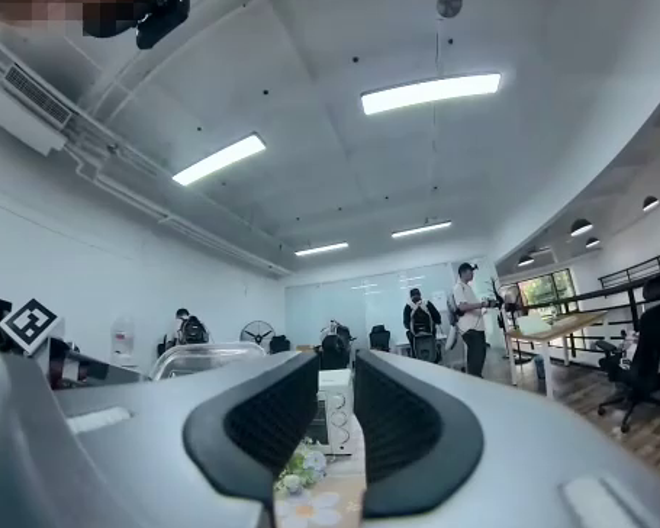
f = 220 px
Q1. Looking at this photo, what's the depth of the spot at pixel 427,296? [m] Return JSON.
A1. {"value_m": 4.71}

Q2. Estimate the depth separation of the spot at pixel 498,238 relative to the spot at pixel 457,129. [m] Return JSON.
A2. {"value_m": 1.35}

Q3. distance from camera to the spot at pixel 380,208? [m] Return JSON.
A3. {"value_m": 4.82}

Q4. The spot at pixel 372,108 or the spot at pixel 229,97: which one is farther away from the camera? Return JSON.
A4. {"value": "spot at pixel 229,97"}

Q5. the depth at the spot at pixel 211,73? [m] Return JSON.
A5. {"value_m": 1.67}

